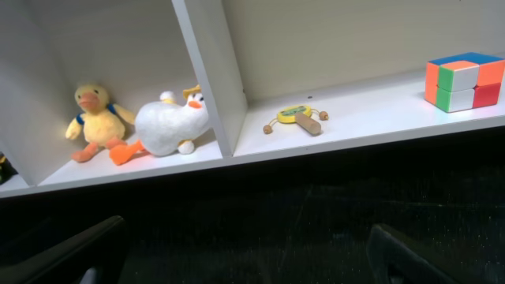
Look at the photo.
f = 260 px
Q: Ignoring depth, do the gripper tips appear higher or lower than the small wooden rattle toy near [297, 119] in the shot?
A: lower
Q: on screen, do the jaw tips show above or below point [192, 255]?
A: above
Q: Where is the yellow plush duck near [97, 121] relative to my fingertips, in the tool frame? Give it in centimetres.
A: left: 26.4 cm, down: 9.6 cm and forward: 32.0 cm
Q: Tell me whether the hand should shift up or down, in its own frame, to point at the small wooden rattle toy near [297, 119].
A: down
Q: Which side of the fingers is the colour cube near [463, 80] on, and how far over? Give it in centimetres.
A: right: 22.6 cm
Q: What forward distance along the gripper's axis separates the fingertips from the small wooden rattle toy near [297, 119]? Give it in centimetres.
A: 25.6 cm
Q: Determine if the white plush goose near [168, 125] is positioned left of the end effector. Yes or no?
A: yes
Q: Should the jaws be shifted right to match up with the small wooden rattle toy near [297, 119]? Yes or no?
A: yes
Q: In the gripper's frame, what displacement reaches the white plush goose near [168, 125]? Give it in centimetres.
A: left: 11.4 cm, down: 6.5 cm and forward: 23.7 cm
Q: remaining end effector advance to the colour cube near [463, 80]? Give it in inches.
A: 8.2 in
